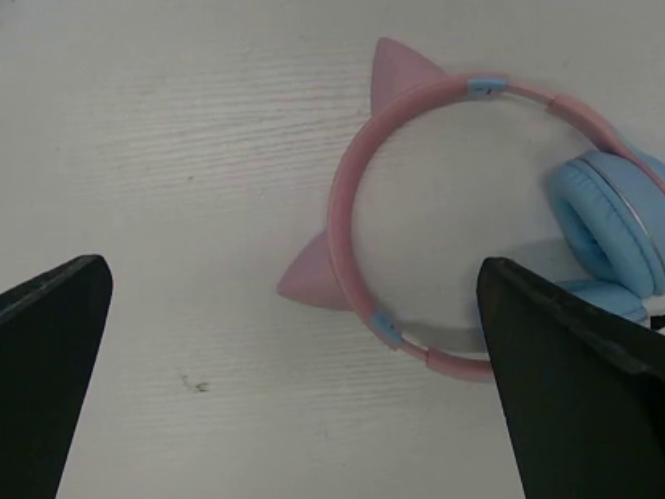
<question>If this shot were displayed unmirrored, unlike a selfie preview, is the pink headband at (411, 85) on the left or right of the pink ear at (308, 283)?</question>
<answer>right</answer>
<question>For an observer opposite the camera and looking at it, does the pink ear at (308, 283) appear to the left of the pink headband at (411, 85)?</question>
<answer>no</answer>
